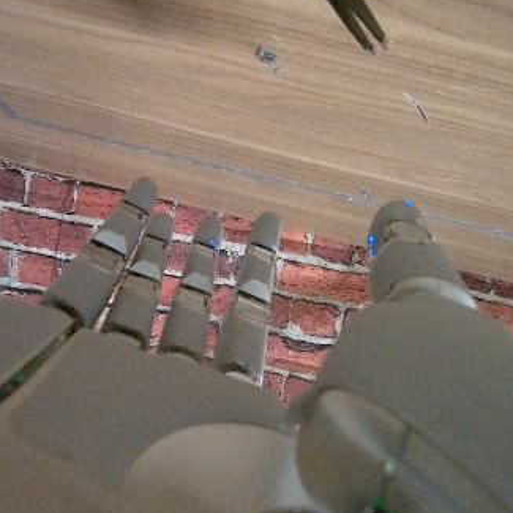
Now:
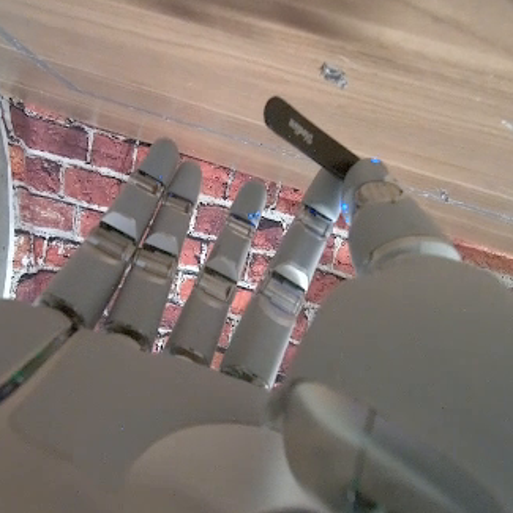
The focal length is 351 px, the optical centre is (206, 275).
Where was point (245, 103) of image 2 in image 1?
[188, 108]
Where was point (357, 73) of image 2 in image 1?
[286, 54]
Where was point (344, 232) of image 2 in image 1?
[289, 255]
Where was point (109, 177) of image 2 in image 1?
[49, 218]
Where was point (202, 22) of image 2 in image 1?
[150, 9]
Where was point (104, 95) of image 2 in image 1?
[46, 121]
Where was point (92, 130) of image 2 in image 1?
[29, 172]
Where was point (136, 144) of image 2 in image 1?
[76, 184]
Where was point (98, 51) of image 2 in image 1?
[44, 59]
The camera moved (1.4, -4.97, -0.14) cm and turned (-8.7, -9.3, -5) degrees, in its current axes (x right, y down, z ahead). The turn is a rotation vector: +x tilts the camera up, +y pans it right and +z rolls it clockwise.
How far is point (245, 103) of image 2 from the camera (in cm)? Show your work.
Same point in image 1: (188, 108)
Lens distortion: small, but non-square pixels can throw off triangulation
Depth by eye ≈ 27.5 cm
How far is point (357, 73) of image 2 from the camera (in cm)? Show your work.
Same point in image 1: (286, 54)
Lens distortion: small, but non-square pixels can throw off triangulation
Depth by eye ≈ 17.6 cm
